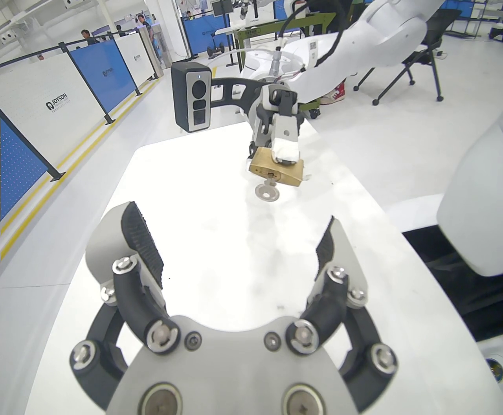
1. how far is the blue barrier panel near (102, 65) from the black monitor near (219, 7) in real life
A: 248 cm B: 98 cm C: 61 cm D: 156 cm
A: 248 cm
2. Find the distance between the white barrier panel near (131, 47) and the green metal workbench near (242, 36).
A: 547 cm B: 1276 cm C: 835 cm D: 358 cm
D: 358 cm
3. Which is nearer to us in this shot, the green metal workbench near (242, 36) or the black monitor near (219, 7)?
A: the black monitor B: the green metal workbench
B: the green metal workbench
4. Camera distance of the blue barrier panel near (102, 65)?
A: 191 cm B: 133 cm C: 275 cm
C: 275 cm
